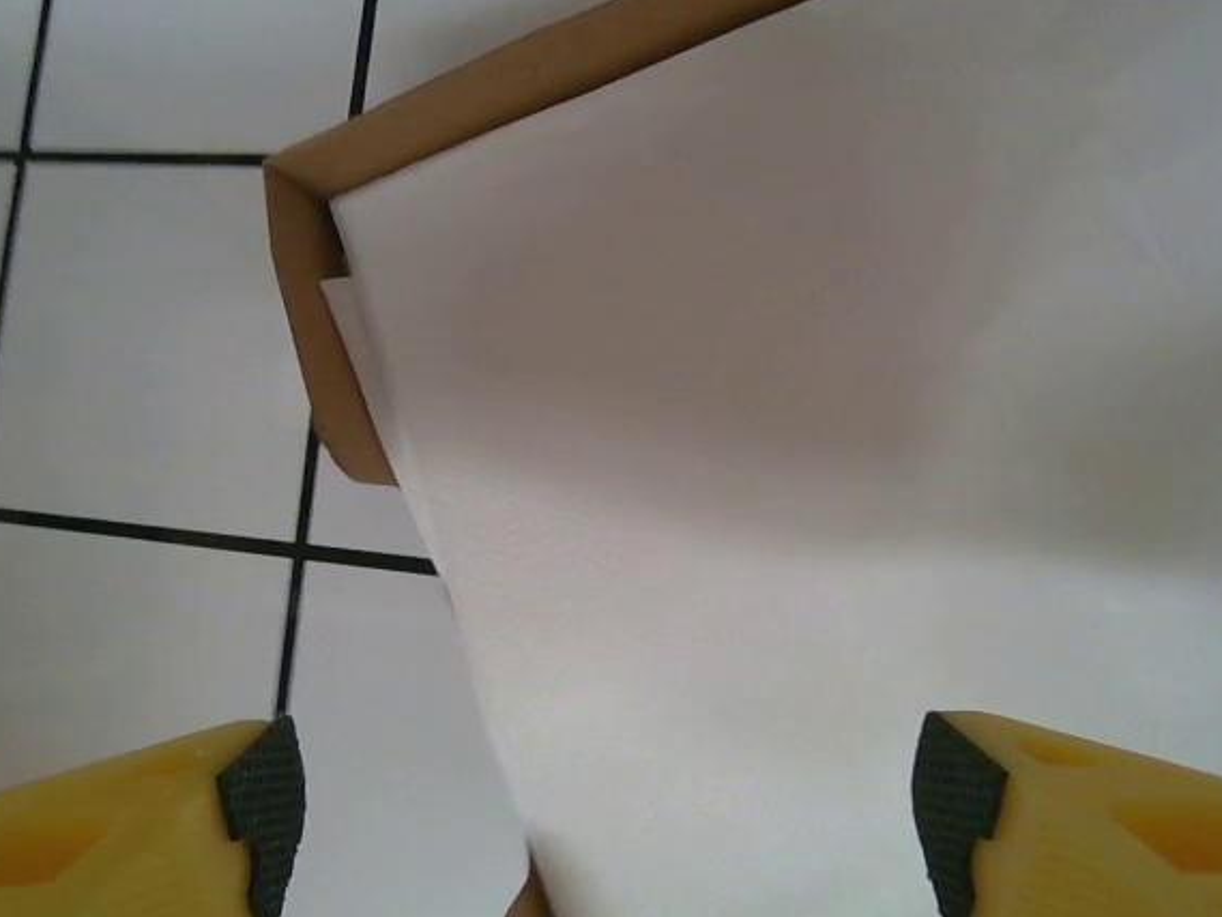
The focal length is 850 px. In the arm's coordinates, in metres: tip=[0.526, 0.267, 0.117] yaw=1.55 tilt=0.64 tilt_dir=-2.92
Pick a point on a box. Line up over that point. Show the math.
Box: pixel (804, 355)
Spot straight below the gripper: (661, 696)
Offset right in the image: about 0.028 m
Offset up in the image: about 0.058 m
Image right, in the arm's axes = (cos(yaw), sin(yaw)) = (cos(1.55), sin(1.55)) = (0.021, 1.000)
Image up, in the arm's axes = (-sin(yaw), cos(yaw)) = (-1.000, 0.021)
Move = offset right * image right + offset up * image up = 0.028 * (0.021, 1.000) + 0.058 * (-1.000, 0.021) = (-0.057, 0.029) m
New position = tip + move = (0.526, 0.267) + (-0.057, 0.029) = (0.469, 0.296) m
Length of the move = sqrt((-0.057)^2 + 0.029^2) = 0.064 m
Lined up to begin with (within 0.02 m)? 0.064 >= 0.02, so no
